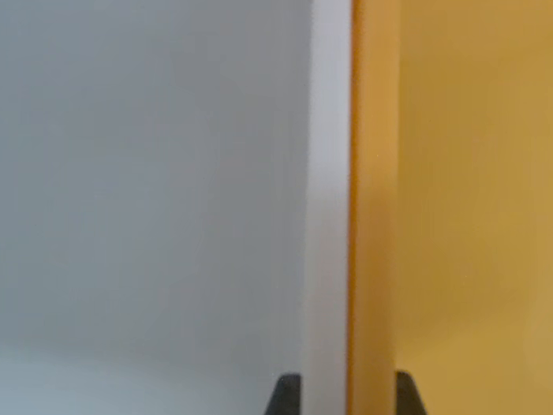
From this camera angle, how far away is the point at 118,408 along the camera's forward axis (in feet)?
0.516

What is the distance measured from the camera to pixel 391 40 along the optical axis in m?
0.076

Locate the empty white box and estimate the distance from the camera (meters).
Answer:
(328, 122), 0.071 meters

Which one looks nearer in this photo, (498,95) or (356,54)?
(356,54)

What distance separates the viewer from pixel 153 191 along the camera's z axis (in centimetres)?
15.1

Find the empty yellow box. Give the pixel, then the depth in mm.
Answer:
(375, 122), 76 mm

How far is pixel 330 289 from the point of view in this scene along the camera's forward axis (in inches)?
2.87

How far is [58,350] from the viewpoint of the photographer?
157 mm

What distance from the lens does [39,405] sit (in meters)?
0.158

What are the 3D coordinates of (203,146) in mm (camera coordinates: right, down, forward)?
(-19, -17, 149)

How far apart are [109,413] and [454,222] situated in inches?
4.13

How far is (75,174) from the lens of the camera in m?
0.152

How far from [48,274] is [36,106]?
0.043 m

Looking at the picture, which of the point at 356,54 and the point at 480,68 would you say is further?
the point at 480,68

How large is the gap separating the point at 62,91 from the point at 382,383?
117mm

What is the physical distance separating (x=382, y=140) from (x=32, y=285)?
0.116 meters

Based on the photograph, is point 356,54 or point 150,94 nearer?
point 356,54

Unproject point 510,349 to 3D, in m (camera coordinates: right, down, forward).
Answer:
(0.069, 0.038, 0.156)

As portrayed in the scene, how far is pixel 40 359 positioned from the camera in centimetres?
15.8
